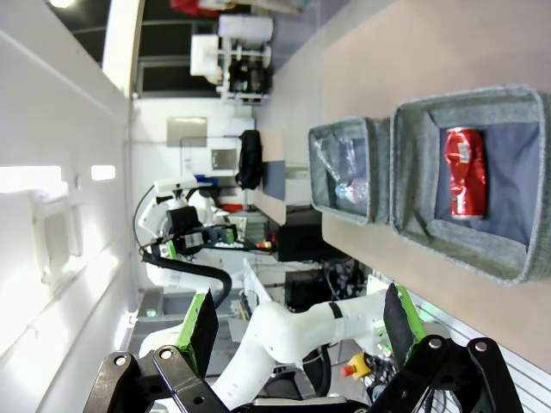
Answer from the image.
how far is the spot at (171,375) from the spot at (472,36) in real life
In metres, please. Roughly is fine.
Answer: Straight line: 0.54 metres.
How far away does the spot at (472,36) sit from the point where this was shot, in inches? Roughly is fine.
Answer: I'd estimate 14 inches.
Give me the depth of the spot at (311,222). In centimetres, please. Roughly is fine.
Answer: It's roughly 201 centimetres from the lens.
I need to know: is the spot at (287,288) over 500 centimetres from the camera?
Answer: no
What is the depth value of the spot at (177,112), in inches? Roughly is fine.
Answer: 209 inches from the camera.
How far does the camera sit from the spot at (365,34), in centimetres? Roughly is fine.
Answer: Approximately 66 centimetres.
